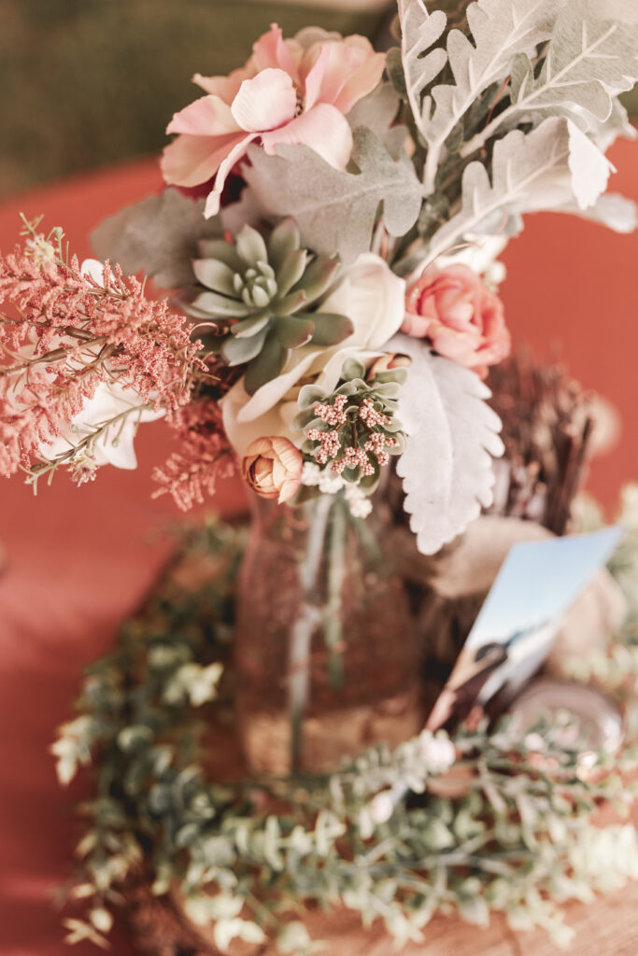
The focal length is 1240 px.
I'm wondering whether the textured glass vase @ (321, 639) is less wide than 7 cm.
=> No
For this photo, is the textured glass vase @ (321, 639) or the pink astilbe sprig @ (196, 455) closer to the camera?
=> Pretty sure it's the pink astilbe sprig.
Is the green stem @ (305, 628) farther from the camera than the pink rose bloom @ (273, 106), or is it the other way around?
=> The green stem is further.
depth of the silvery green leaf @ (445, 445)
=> I'd say 48.8 cm.
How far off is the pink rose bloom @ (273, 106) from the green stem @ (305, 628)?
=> approx 28.9 cm
